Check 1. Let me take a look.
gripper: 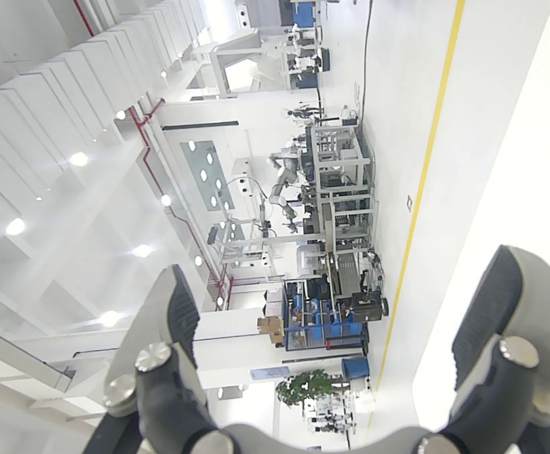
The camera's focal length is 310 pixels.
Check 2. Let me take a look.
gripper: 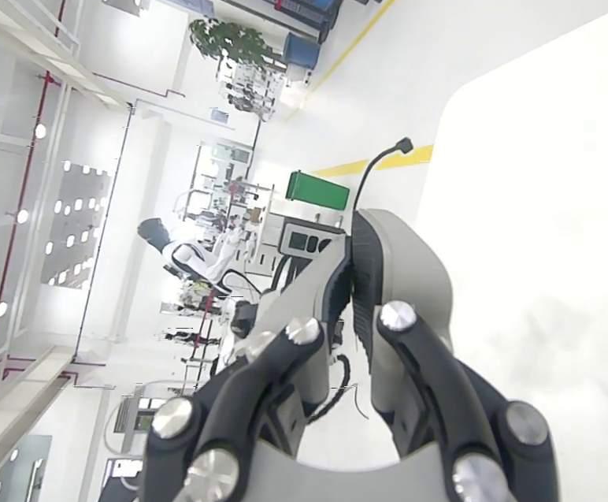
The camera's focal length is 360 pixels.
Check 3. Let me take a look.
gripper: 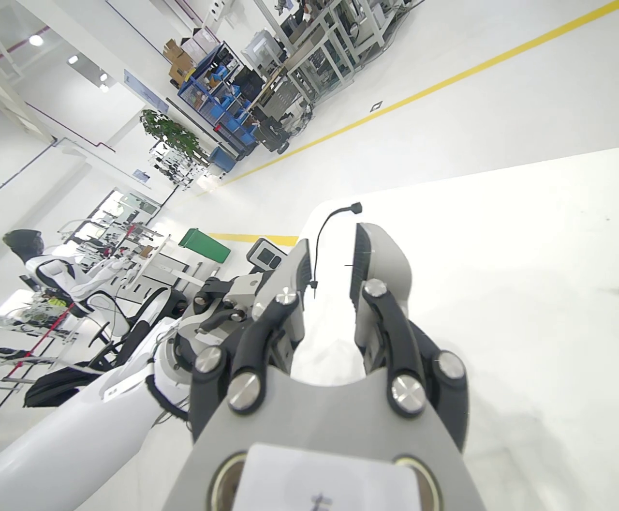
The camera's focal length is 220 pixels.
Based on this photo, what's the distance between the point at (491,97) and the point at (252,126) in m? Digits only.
4.4
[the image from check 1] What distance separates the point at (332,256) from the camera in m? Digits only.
4.6
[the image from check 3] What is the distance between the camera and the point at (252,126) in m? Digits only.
4.5
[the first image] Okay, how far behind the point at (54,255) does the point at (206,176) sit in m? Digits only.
3.2
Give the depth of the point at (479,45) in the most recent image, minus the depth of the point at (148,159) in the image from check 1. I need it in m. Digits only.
-5.4
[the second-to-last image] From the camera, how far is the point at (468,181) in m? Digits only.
0.4
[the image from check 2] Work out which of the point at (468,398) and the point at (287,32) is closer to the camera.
point at (468,398)
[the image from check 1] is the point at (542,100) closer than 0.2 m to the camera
nope
